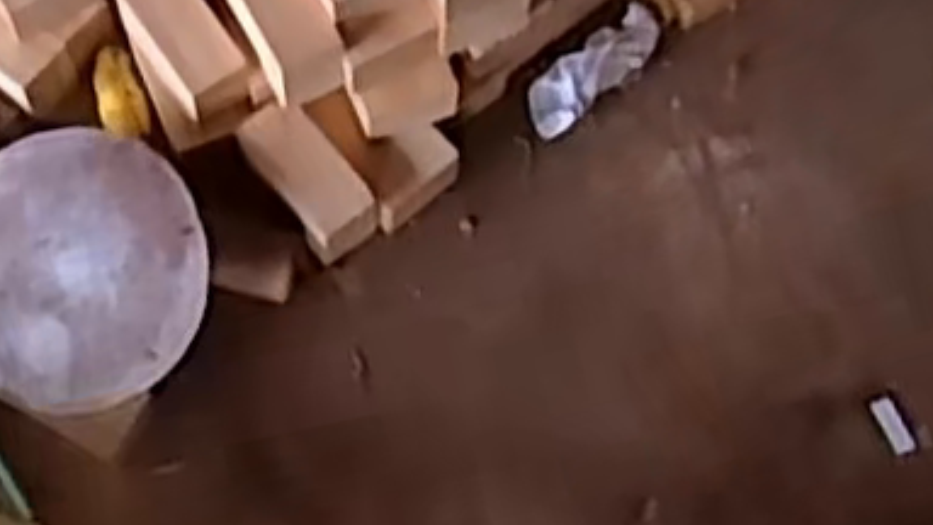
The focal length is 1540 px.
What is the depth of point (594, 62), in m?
0.688
